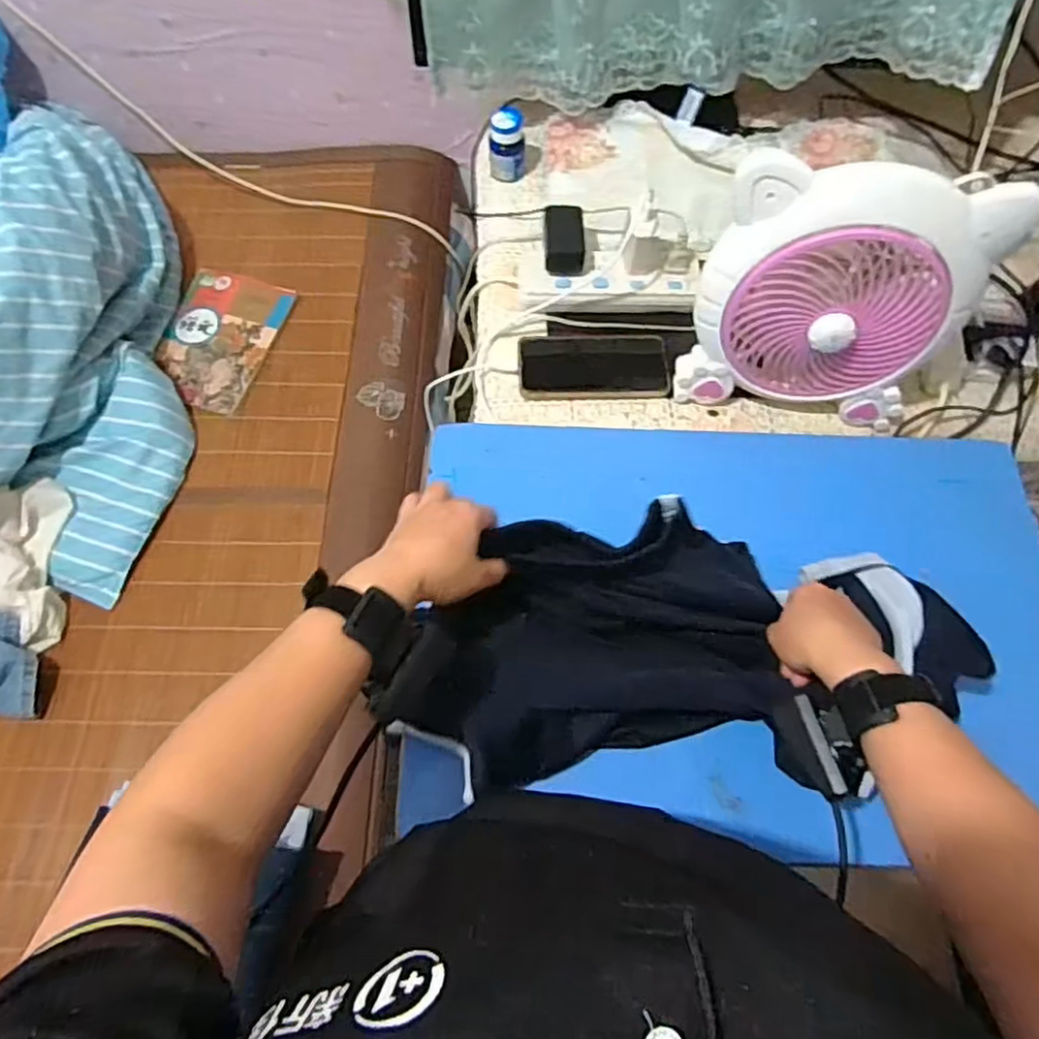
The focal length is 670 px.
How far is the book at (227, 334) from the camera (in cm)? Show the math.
Endpoints: (253, 278), (189, 406)
Real span: about 24.0 cm
Span in the image = sqrt((253 - 189)^2 + (406 - 278)^2) = 143 px
Distance from the camera = focal length * real span / span in the image = 670 * 24.0 / 143 = 112.4 cm
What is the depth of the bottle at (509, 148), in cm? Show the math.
Endpoints: (505, 105), (509, 183)
Real span: about 9.6 cm
Span in the image = sqrt((509 - 505)^2 + (183 - 105)^2) = 78 px
Distance from the camera = focal length * real span / span in the image = 670 * 9.6 / 78 = 82.5 cm
